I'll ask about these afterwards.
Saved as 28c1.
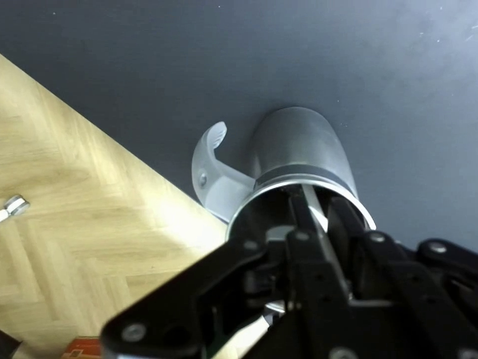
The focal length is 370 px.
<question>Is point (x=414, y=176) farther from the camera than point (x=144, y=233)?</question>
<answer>Nope</answer>
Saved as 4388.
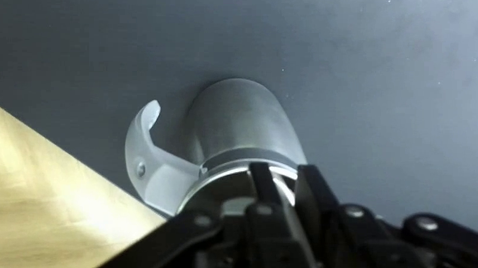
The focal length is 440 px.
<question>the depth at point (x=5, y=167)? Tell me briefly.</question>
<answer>1.21 m, roughly.</answer>
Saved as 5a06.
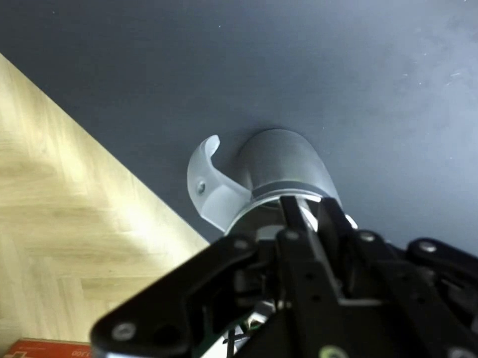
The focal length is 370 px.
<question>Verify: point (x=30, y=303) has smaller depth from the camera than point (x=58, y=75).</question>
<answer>Nope</answer>
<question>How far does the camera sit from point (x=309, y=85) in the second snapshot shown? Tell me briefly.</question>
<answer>0.43 m.</answer>
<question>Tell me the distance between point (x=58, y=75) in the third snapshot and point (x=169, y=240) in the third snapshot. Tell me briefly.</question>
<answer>0.94 m</answer>
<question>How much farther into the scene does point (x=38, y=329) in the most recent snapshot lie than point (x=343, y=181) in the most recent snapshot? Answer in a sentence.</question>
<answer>My estimate is 1.01 m.</answer>
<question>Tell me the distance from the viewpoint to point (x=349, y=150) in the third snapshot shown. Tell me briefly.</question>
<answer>Estimated at 0.42 m.</answer>
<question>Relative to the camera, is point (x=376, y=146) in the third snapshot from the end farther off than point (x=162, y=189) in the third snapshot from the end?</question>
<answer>Nope</answer>
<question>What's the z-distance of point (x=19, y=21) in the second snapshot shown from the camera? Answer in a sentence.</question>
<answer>That's 0.40 m.</answer>
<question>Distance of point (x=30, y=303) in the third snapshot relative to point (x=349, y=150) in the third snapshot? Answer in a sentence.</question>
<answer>I'd say 1.45 m.</answer>
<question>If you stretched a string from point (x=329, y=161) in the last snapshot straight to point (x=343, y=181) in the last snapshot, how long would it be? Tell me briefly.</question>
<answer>Close to 0.03 m.</answer>
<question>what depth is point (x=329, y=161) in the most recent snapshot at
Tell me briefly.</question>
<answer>Roughly 0.43 m from the viewpoint.</answer>
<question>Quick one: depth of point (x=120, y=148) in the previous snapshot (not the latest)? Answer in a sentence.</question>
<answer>It's roughly 0.44 m from the lens.</answer>
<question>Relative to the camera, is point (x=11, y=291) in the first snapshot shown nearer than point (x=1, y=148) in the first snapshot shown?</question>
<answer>Nope</answer>
